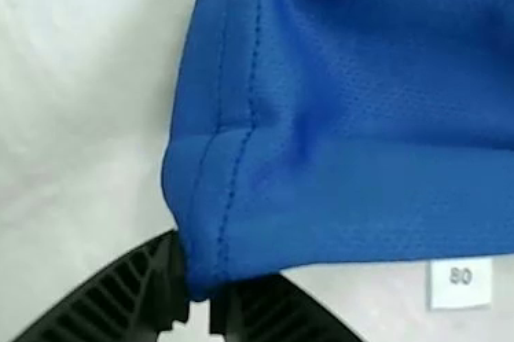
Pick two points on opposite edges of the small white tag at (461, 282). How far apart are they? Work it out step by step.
Physical size ~ 1.7 cm
Edge pixels: (429, 284), (491, 281)
Size in the image = sqrt((491 - 429)**2 + (284 - 281)**2) = 62 px
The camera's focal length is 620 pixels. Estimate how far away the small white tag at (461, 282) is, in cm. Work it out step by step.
Distance = focal length * physical size / size in the image = 620 * 1.7 / 62 = 17.0 cm
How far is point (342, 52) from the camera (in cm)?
15.1
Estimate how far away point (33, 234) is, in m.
0.178
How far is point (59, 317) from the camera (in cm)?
10.2
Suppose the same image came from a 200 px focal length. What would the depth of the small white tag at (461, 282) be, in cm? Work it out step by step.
Distance = focal length * physical size / size in the image = 200 * 1.7 / 62 = 5.5 cm
